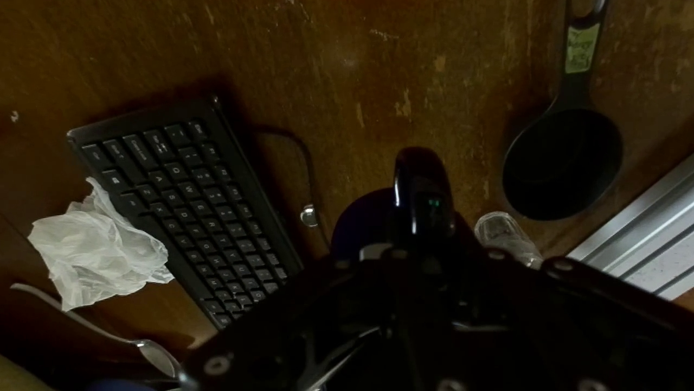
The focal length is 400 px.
**Question:** Is the strip of image to the left of the dark measuring cup wider than the strip to its right? Answer in JSON.
**Answer:** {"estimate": "yes"}

**Question:** Would you need to add to the dark measuring cup's x-coordinate to reach the centre's x? Answer in JSON.
**Answer:** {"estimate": "no"}

